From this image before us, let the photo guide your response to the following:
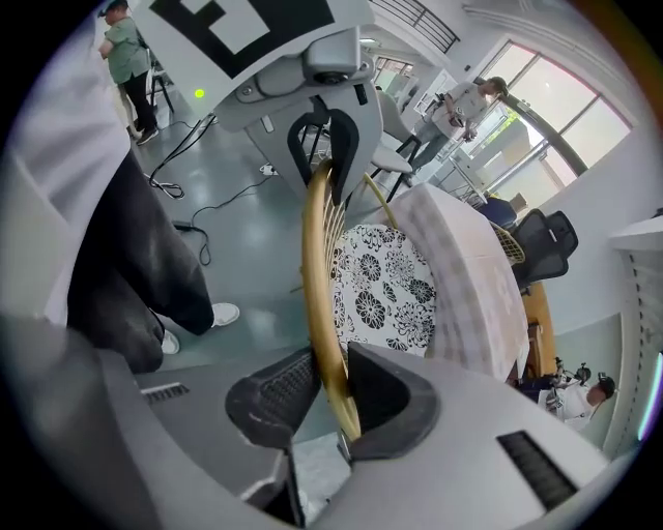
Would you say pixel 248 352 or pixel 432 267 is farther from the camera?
pixel 248 352

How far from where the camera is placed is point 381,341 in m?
0.359

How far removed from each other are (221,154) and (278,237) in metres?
0.951

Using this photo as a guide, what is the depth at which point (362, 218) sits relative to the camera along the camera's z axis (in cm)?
123.6

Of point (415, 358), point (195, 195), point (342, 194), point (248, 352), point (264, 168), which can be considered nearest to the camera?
point (415, 358)

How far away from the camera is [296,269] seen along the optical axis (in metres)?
0.874

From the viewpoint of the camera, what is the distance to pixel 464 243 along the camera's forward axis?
365mm

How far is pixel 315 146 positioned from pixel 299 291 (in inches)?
44.14

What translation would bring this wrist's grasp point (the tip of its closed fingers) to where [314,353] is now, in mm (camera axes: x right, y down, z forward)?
(-6, 6, -11)

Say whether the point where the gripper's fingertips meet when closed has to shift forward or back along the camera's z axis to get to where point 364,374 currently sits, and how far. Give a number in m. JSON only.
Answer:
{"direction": "back", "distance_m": 0.025}

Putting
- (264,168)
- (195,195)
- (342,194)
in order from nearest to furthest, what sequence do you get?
(342,194) → (195,195) → (264,168)

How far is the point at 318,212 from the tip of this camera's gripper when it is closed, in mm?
94

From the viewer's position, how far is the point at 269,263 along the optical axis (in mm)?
825

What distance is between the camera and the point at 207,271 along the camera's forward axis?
2.231ft

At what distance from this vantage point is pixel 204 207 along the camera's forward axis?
77.6 cm

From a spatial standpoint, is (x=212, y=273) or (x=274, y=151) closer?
(x=274, y=151)

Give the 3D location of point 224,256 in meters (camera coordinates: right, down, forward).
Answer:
(-0.595, -0.049, 0.741)

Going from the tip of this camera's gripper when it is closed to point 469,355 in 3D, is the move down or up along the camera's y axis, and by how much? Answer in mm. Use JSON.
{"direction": "down", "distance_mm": 166}

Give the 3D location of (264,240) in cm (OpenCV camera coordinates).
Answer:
(-40.8, -14.4, 86.0)

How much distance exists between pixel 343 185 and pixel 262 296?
756 mm

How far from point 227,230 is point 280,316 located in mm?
580

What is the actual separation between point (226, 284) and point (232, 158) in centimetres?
103.4

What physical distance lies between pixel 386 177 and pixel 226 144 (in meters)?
1.715

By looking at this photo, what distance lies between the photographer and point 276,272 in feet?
2.692

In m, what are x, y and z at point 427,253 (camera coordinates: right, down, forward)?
(0.271, -0.036, 0.418)

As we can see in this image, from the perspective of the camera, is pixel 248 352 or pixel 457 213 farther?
pixel 248 352

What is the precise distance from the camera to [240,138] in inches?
43.89
